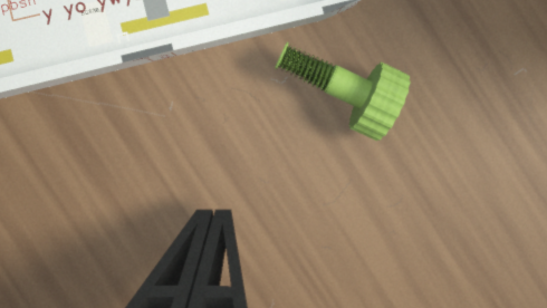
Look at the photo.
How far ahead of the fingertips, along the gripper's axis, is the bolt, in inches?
0.7 inches ahead.
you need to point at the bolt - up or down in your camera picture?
Up.
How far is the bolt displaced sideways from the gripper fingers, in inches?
1.4 inches right, approximately.
